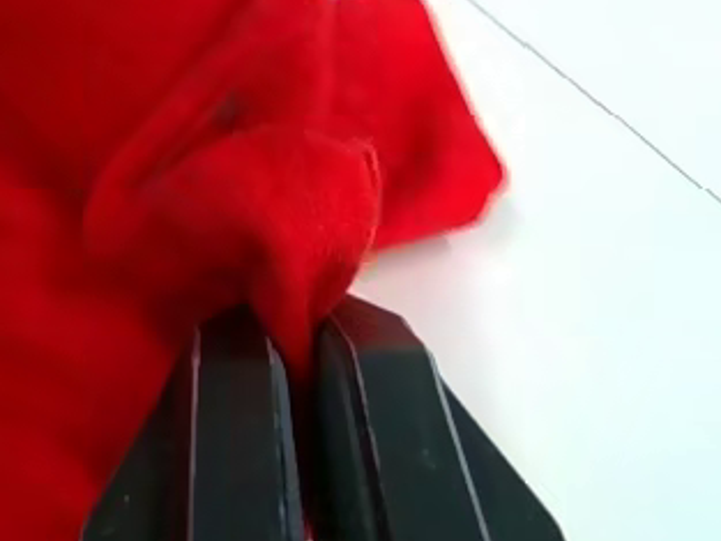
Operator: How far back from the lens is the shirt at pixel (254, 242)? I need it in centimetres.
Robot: The depth is 8.1 cm.
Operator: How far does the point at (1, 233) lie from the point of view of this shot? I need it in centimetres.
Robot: The point at (1, 233) sits about 10.9 cm away.
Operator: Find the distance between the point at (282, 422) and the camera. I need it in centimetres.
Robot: Somewhere near 6.9 cm.
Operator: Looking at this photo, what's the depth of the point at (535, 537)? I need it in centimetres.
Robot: About 6.4 cm from the camera.
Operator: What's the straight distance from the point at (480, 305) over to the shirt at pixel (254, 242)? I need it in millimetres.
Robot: The distance is about 87 mm.
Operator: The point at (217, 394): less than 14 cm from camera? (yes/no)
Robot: yes
